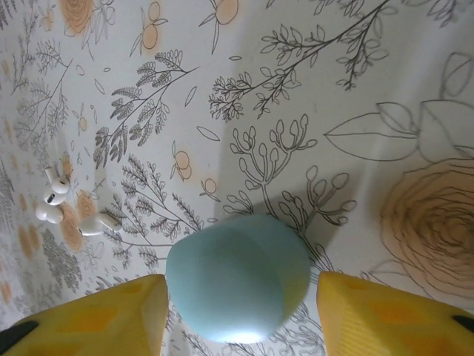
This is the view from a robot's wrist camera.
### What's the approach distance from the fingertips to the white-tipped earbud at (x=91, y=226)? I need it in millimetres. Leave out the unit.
88

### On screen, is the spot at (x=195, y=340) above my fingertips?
no

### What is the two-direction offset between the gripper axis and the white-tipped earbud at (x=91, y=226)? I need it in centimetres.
9.7 left and 3.7 down

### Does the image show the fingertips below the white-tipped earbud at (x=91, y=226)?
yes

